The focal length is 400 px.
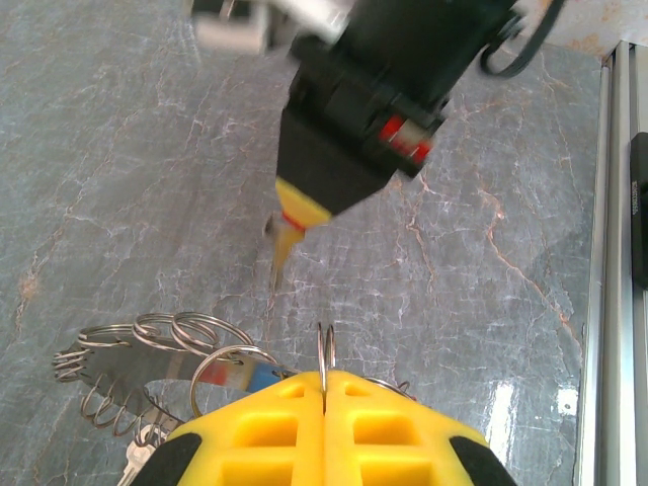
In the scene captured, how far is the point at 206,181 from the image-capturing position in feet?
1.09

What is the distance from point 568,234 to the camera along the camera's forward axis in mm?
331

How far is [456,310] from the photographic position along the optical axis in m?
0.28

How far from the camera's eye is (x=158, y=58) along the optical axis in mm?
426

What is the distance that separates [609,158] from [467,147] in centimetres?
14.6

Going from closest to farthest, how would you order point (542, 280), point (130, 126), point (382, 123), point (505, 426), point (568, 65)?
point (382, 123) < point (505, 426) < point (542, 280) < point (130, 126) < point (568, 65)

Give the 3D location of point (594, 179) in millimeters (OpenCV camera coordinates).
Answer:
(260, -61, 372)

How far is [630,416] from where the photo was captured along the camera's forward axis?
25.1cm

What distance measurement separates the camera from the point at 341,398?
0.08 m

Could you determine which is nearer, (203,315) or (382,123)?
(382,123)

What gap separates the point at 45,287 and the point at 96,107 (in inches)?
7.52

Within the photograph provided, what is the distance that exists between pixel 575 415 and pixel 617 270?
133 millimetres

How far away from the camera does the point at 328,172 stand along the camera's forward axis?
187 millimetres

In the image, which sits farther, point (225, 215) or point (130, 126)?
point (130, 126)

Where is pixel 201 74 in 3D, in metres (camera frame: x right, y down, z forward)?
(-0.123, -0.178, 0.415)

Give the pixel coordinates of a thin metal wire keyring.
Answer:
(322, 349)

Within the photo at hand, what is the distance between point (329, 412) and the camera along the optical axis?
72mm

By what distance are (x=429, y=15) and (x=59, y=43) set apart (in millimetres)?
449
